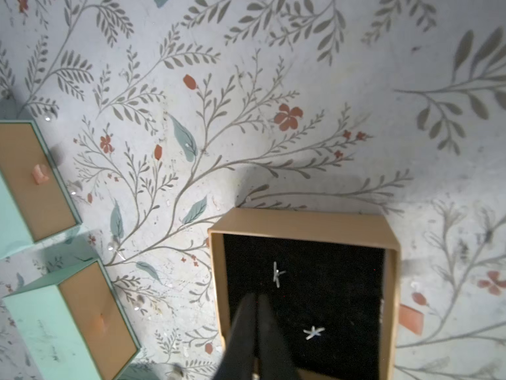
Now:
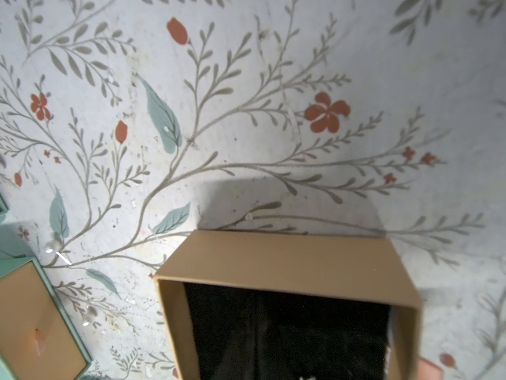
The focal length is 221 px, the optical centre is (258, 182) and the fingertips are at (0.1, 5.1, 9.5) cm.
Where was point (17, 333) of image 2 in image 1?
[89, 314]
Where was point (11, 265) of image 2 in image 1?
[84, 264]
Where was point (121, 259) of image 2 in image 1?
[161, 249]
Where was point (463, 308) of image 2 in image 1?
[418, 248]
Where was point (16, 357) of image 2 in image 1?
[89, 332]
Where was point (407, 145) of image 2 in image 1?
[344, 129]
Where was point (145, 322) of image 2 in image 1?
[181, 302]
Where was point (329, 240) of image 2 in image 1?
[305, 207]
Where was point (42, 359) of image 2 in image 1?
[106, 337]
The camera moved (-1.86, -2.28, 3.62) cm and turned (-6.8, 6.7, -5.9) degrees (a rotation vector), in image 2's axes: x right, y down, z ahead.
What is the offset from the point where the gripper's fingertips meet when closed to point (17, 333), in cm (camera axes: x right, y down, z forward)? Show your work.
Same point in image 1: (89, 314)
Lens distortion: small
With the camera's turn undone = (89, 314) rotated by (6.8, -6.7, 5.9) degrees = (44, 273)
Shift in y = 273 - 333 = -60 px
Pixels from centre = 273 - 182 = 91 px
Depth = (focal length * move down - pixels from centre * move ahead) / shift = (221 * (-2.28) - 91 * 3.62) / (-60) = (-503.88 - 329.42) / (-60) = -833.3 / (-60) = 13.9 cm
Right of the camera ≈ -15.1 cm
Down from the camera ≈ 8.9 cm
From the fingertips = (right, down, depth) - fingertips = (-15.1, 8.9, 13.9) - (0.1, 5.1, 9.5) = (-15.2, 3.8, 4.4) cm
If I closed now, would that point be between the fingertips? no
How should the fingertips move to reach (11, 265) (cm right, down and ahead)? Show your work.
Same point in image 1: (84, 264)
Lens distortion: small
With the camera's turn undone = (84, 264) rotated by (6.8, -6.7, 5.9) degrees = (38, 222)
Shift in y = 222 - 265 = -43 px
Pixels from centre = 222 - 182 = 40 px
Depth = (focal length * move down - pixels from centre * move ahead) / shift = (221 * (-2.28) - 40 * 3.62) / (-43) = (-503.88 - 144.8) / (-43) = -648.68 / (-43) = 15.1 cm
Right of the camera ≈ -16.9 cm
Down from the camera ≈ 5.3 cm
From the fingertips = (right, down, depth) - fingertips = (-16.9, 5.3, 15.1) - (0.1, 5.1, 9.5) = (-17.0, 0.2, 5.6) cm
If I closed now, would that point be between the fingertips? no
